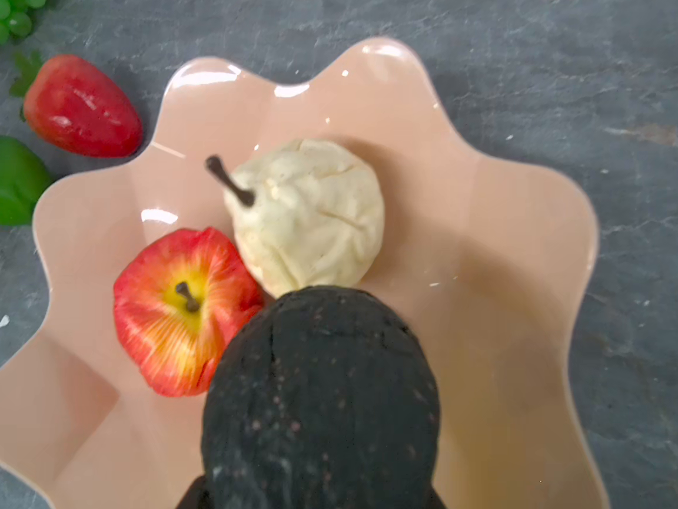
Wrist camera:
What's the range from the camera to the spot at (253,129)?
20.6cm

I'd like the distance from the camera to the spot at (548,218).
14.6cm

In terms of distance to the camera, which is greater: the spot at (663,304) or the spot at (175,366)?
the spot at (663,304)

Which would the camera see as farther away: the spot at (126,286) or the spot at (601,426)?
the spot at (601,426)

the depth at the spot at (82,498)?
16.3cm

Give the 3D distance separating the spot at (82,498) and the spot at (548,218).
21.8cm

